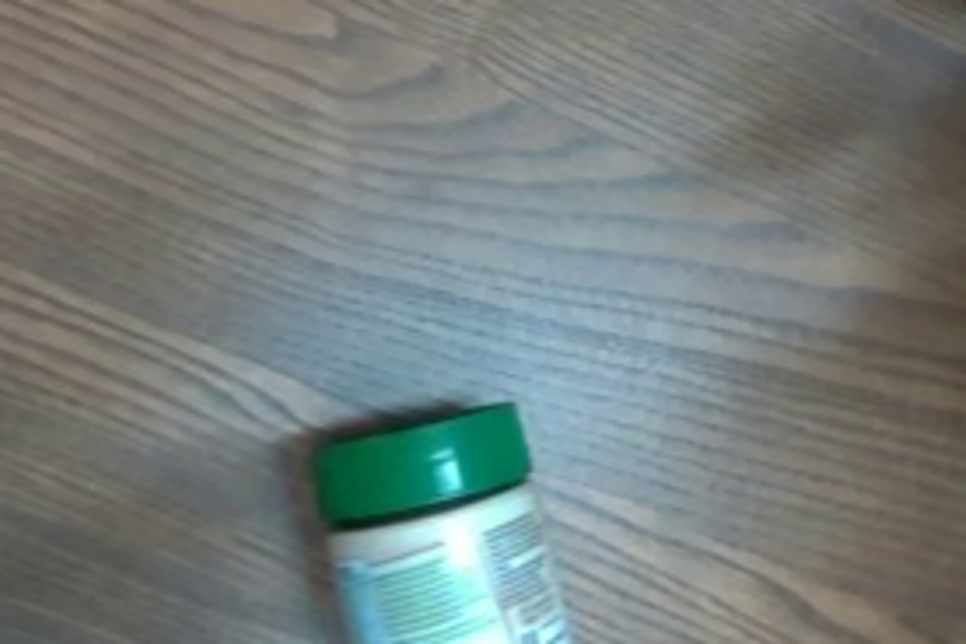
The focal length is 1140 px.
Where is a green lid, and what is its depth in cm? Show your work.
Position in the image: (404, 470)
Opposite edges: (316, 489), (524, 444)
Apparent span = sqrt((524 - 316)^2 + (489 - 444)^2) = 213 px
True span: about 6.4 cm
Depth = focal length * true span / apparent span = 1140 * 6.4 / 213 = 34.3 cm
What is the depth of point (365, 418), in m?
0.387
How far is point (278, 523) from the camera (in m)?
0.379
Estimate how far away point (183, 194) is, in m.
0.381
